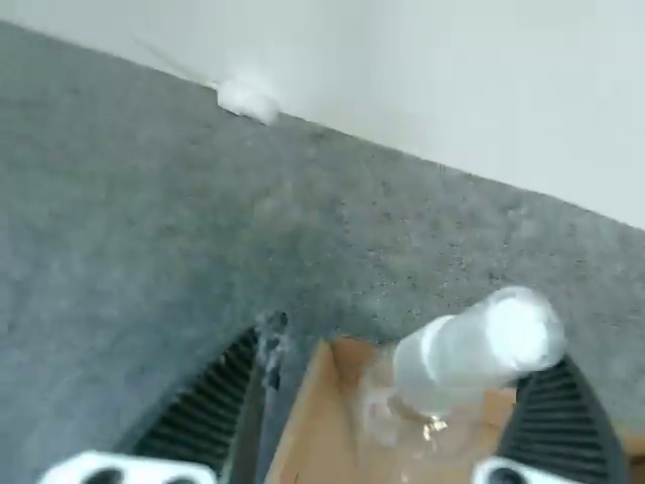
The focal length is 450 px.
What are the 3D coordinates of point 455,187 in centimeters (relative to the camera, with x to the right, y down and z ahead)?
(8.0, -3.7, 30.0)

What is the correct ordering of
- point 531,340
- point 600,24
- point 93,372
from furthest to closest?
point 93,372 → point 600,24 → point 531,340

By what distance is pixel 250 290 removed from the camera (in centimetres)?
26.3

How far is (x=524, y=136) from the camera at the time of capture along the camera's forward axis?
269mm

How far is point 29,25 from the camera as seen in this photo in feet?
1.311

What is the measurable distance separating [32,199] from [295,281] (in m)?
0.187

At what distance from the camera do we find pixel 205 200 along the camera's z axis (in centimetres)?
29.8

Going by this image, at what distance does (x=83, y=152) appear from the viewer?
0.322 meters

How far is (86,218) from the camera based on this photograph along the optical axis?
29.2 cm

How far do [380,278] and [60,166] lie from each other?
23.3cm

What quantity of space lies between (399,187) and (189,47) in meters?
0.186

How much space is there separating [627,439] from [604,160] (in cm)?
15.1

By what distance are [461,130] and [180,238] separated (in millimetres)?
187

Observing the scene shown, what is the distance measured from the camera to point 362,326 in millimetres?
251

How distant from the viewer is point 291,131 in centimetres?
33.0

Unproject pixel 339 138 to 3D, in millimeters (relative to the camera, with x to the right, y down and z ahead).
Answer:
(3, -74, 325)

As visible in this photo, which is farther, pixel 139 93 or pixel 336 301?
pixel 139 93

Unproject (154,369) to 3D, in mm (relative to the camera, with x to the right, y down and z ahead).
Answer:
(-95, 67, 240)

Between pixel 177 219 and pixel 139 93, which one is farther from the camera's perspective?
pixel 139 93

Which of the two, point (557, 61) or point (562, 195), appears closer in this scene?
point (557, 61)

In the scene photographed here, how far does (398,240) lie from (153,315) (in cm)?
14.9

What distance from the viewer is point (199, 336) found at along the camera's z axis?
0.819ft

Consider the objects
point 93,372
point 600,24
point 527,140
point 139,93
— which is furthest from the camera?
point 139,93
